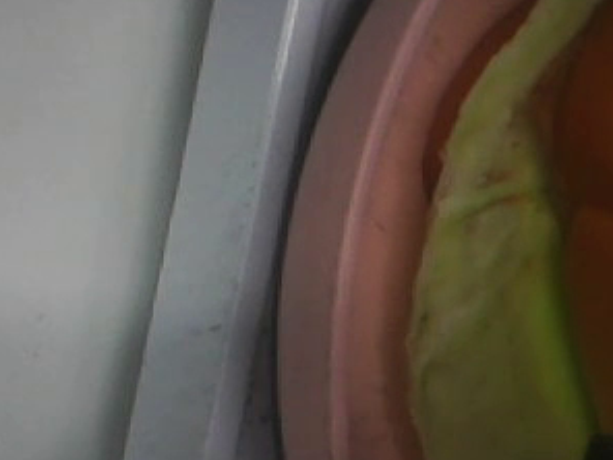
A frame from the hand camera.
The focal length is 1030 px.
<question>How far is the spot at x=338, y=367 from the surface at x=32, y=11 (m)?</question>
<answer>0.109 m.</answer>
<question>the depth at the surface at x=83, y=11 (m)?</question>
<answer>0.223 m.</answer>
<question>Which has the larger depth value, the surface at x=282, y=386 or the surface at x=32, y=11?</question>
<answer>The surface at x=32, y=11.</answer>
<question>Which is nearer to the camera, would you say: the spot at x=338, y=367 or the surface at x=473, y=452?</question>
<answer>The spot at x=338, y=367.</answer>
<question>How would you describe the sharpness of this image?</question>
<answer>The image is rather soft and blurry, with little fine detail.</answer>
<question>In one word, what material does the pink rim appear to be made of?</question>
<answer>Plastic</answer>
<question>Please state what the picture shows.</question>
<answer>The picture shows a close view of a curved pink rim with a yellow-green item and an orange-red area inside it, beside a grey edge and a pale surface.</answer>
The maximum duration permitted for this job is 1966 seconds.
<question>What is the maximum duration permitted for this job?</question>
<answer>1966 seconds</answer>
